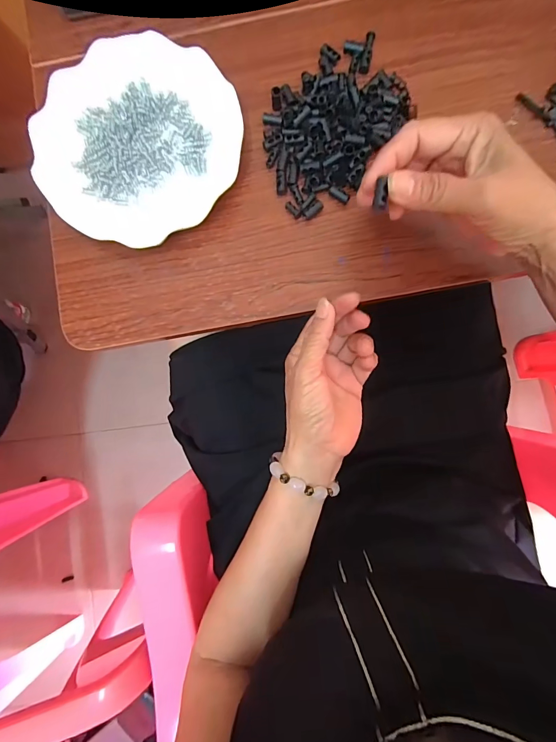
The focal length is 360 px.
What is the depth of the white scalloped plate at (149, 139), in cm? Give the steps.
Endpoints: (139, 32), (139, 249)
Real size ≈ 19.3 cm
Size in the image = 249 - 32 = 217 px
Depth = focal length * real size / size in the image = 360 * 19.3 / 217 = 32.0 cm
